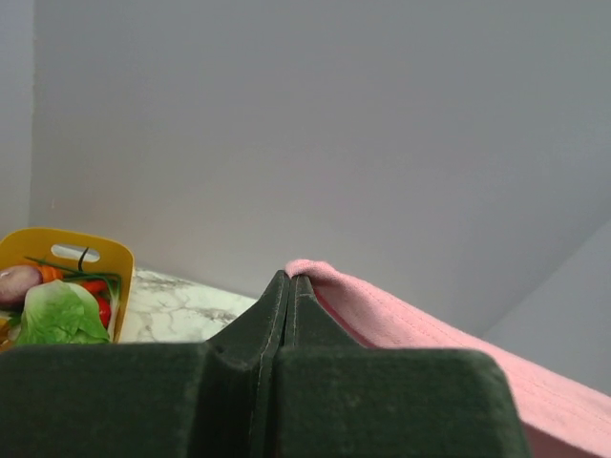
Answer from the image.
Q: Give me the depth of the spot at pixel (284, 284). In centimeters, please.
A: 12.6 cm
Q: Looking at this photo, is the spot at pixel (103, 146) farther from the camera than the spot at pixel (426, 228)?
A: no
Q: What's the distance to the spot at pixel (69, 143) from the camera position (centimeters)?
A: 67.5 cm
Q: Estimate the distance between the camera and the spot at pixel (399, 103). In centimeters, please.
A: 66.6 cm
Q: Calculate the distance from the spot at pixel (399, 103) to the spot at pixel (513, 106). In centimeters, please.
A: 21.3 cm
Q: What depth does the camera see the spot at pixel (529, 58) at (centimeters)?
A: 62.9 cm
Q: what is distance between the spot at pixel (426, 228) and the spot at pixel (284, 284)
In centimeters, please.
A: 76.6 cm
